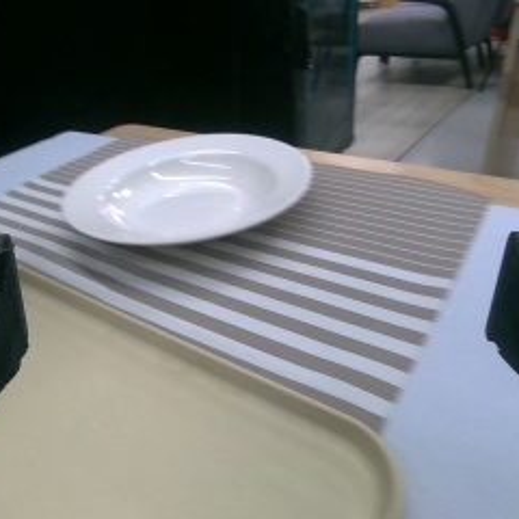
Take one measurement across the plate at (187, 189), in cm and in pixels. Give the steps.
Physical size ≈ 20.7 cm
Edge pixels: (64, 210), (309, 169)
Size in pixels = √((309 − 64)² + (210 − 169)²) = 248 px
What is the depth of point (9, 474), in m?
0.22
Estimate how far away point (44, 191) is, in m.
0.51
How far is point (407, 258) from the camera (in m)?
0.33
